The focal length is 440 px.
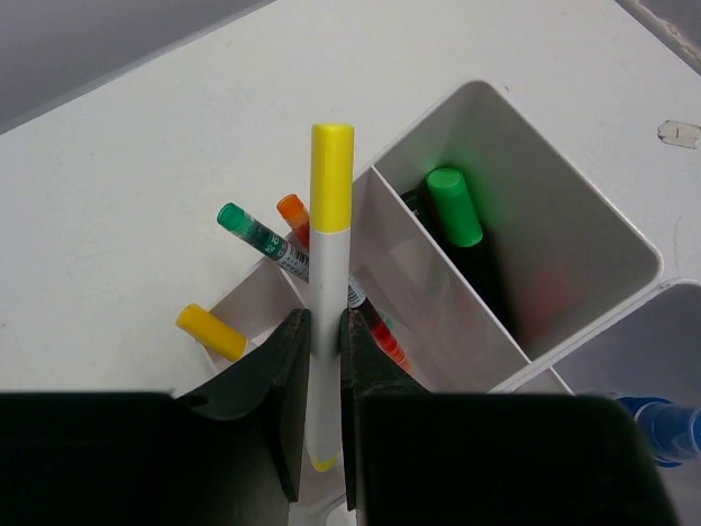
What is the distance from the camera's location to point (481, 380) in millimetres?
199

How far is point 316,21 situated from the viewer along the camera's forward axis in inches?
13.73

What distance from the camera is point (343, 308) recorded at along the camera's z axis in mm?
144

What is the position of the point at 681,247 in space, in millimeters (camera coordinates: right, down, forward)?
(213, -10, 286)

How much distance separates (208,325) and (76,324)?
0.437 ft

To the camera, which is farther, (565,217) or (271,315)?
(271,315)

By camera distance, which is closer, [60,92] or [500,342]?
[500,342]

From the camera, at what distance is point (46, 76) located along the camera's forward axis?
1.152 feet

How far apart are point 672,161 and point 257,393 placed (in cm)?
34.6

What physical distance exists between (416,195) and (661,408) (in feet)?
0.413

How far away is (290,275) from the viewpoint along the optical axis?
0.185 metres

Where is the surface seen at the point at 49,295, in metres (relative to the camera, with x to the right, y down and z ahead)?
(-0.190, 0.020, 0.271)

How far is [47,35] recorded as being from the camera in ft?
1.078

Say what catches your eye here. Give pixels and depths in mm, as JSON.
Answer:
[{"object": "blue bottle", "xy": [665, 427], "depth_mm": 137}, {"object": "white divided tray", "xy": [558, 215], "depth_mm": 167}, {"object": "yellow cap", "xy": [329, 220], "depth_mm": 132}, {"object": "black-green highlighter", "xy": [457, 220], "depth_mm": 206}]

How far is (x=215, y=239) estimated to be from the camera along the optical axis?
28.5 centimetres

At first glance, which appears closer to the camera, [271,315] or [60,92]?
[271,315]

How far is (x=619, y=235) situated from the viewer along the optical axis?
5.80 inches

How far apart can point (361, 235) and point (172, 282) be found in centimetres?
13.2
